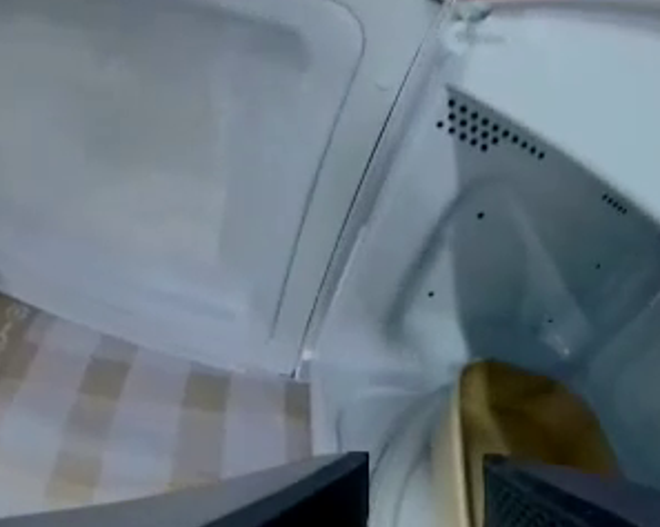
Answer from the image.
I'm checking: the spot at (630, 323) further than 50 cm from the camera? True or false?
false
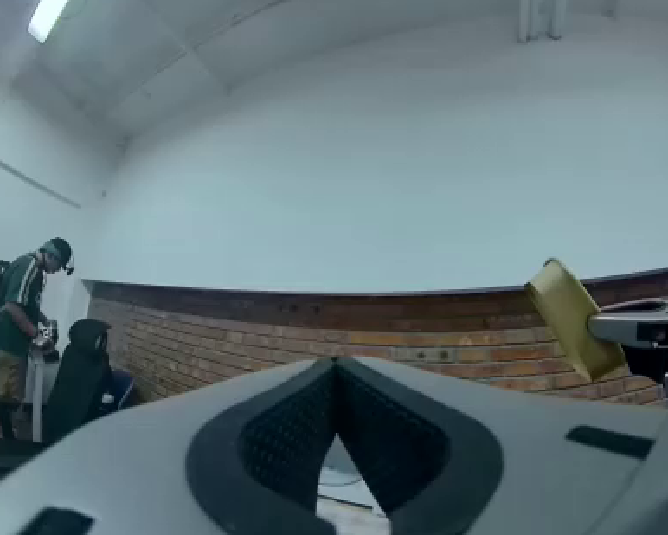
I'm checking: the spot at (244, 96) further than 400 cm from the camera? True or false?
false
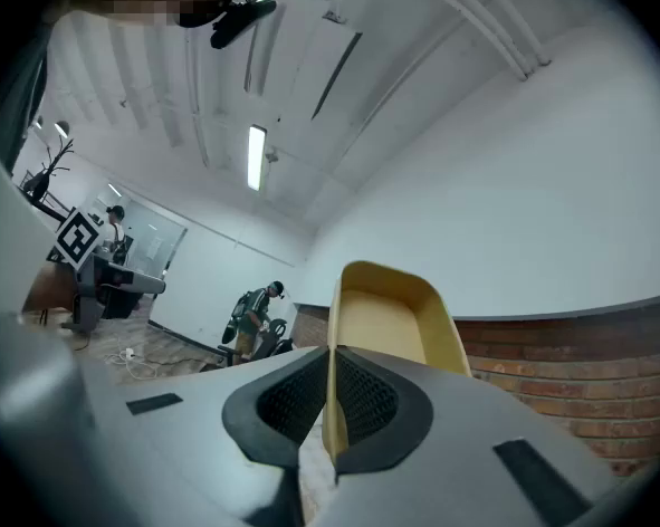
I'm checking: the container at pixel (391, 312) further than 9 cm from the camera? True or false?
true
